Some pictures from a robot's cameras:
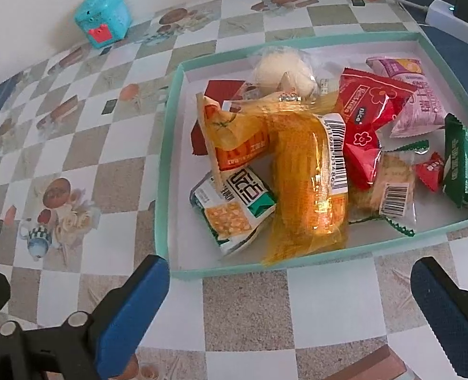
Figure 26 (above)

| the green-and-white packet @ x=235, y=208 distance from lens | 8.3 in |
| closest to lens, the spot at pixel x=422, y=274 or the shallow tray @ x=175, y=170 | The spot at pixel x=422, y=274 |
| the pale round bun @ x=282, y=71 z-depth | 9.6 in |
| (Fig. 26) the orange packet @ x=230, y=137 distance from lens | 7.6 in |
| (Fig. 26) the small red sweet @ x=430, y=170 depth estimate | 7.5 in |
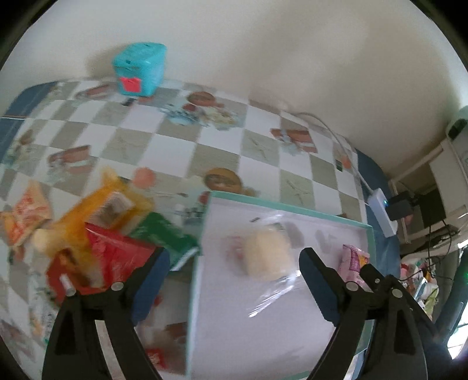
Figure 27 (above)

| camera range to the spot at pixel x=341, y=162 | 13.2 in |
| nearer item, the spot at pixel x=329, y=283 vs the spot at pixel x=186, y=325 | The spot at pixel x=329, y=283 |
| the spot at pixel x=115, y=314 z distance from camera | 2.0 in |
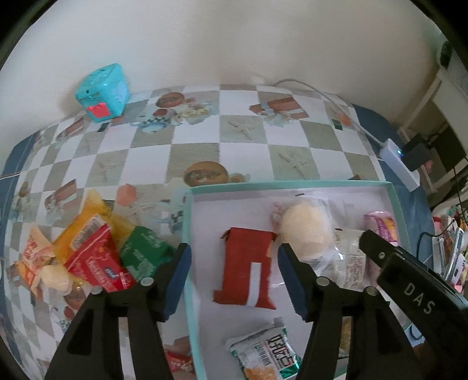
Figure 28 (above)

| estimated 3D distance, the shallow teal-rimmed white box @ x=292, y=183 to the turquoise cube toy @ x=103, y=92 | 12.2 in |
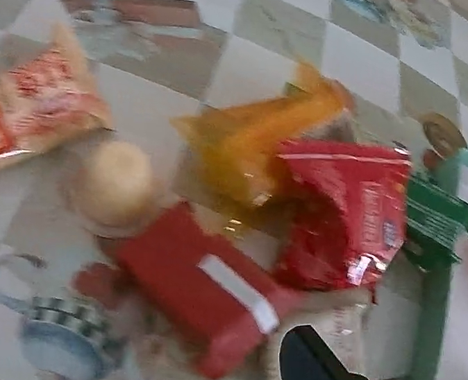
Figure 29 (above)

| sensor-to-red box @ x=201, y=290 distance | 6.9 in |
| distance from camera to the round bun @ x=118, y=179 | 7.1 in |
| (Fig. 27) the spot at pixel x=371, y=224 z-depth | 11.9 in |
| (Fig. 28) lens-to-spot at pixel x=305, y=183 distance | 7.3 in |
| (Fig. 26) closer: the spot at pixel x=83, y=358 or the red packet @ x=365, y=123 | The spot at pixel x=83, y=358 |
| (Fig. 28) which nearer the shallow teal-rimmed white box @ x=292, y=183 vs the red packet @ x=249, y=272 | The red packet |
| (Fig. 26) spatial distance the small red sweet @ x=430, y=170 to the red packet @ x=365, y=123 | 2.9 in |
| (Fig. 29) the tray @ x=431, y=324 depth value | 8.8 in |
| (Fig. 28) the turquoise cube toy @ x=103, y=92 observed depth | 7.3 in |
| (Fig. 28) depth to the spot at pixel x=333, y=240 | 6.0 in |
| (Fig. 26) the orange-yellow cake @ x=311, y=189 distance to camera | 6.5 in |
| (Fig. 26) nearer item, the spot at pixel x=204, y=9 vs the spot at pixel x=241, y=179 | The spot at pixel x=241, y=179 |
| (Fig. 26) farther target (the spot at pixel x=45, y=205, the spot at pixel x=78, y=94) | The spot at pixel x=78, y=94 |
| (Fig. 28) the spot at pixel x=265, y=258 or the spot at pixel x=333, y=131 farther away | The spot at pixel x=333, y=131 |
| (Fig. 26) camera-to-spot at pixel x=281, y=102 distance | 7.7 in |
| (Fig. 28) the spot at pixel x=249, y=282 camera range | 5.6 in |
